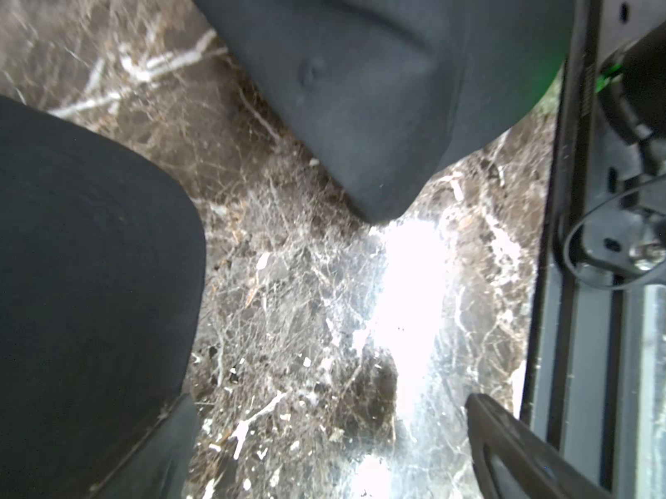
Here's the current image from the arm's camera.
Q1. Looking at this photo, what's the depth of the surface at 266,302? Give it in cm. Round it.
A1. 13 centimeters

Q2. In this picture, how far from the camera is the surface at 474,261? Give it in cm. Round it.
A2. 15 centimeters

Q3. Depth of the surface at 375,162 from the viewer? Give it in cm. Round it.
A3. 10 centimeters

